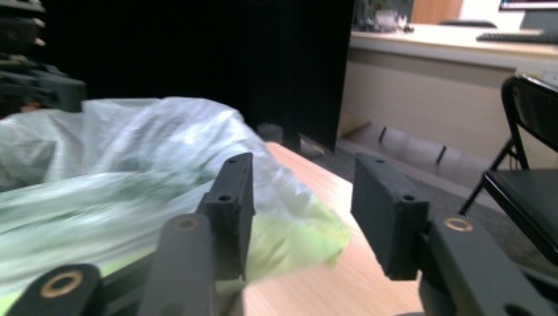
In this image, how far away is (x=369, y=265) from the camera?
40.9cm

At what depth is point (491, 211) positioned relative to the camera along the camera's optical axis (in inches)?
55.47

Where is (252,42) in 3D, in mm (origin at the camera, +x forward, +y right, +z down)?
(1607, -149, -643)

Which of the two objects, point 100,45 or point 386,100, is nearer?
point 100,45

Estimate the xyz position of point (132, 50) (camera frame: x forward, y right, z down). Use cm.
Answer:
(120.9, -62.2, -45.2)

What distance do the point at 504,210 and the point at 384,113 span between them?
3.029 feet

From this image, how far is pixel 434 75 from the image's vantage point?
1392 millimetres

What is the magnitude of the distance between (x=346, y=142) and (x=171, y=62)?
1273 millimetres

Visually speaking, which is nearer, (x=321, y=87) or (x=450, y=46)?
(x=450, y=46)

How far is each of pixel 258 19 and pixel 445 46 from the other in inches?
37.55

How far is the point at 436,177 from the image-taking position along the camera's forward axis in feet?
5.422

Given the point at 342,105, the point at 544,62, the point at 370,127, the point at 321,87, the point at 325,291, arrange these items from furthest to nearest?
the point at 370,127 → the point at 342,105 → the point at 321,87 → the point at 544,62 → the point at 325,291

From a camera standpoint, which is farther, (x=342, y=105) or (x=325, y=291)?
(x=342, y=105)

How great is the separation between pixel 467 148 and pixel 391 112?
43.6 centimetres

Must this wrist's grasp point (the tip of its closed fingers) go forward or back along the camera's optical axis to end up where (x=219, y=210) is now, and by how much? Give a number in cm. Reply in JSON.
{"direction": "back", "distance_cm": 3.9}

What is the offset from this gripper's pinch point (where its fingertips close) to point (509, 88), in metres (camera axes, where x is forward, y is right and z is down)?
(0.737, 0.685, -0.210)

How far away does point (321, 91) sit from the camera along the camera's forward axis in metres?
1.558

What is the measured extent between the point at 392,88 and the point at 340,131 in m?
0.567

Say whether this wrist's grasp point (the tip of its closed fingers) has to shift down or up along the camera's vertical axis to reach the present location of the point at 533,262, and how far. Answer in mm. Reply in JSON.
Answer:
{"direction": "down", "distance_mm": 420}

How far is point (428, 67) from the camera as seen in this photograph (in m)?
1.403

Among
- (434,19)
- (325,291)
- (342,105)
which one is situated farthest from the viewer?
(434,19)

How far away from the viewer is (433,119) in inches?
58.50

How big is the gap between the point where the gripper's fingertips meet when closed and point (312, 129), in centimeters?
164.4

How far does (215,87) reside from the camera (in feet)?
5.141

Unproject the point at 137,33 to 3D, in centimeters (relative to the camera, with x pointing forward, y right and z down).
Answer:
(119.6, -59.3, -51.9)

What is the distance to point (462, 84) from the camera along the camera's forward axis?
131.1 cm

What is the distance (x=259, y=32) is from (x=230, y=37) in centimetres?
19.8
